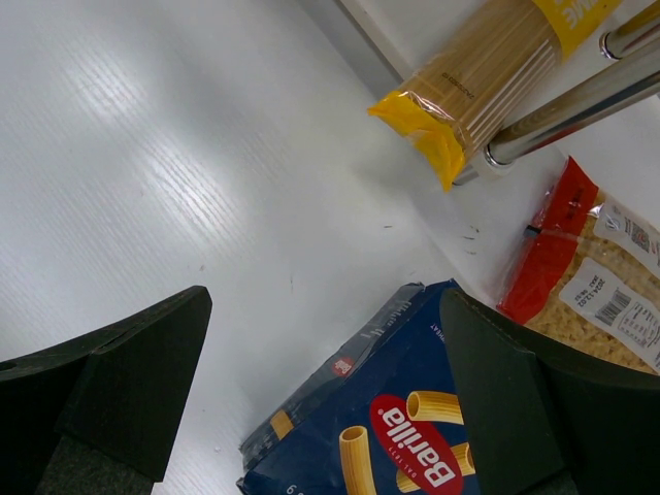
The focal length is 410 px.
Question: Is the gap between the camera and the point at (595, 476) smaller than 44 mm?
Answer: no

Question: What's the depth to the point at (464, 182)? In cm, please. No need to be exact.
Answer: The camera is 37 cm from the point at (464, 182).

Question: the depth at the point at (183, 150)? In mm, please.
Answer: About 325 mm.

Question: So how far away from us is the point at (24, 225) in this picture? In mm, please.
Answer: Approximately 293 mm.

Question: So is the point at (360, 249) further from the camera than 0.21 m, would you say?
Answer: yes

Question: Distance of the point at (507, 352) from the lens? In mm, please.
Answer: I'd say 89 mm.

